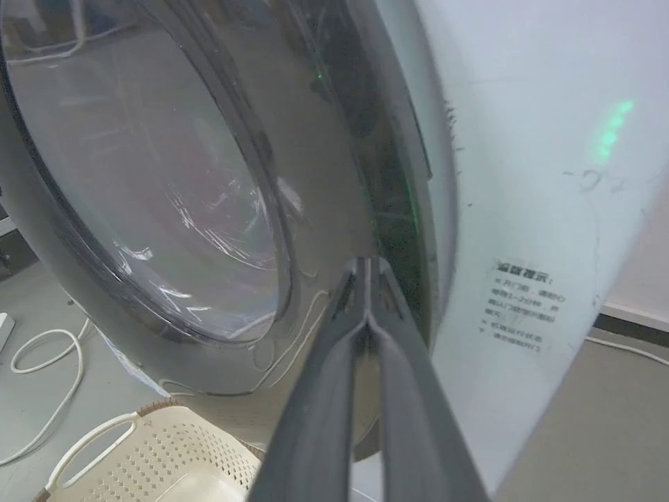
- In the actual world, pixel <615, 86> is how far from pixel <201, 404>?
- About 0.366 m
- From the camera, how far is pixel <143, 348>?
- About 0.359 m
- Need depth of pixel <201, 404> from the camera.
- About 0.325 m
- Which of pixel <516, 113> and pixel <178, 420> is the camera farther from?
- Pixel <178, 420>
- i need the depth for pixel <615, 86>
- About 0.096 m
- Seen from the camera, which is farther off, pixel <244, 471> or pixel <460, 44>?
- Pixel <244, 471>
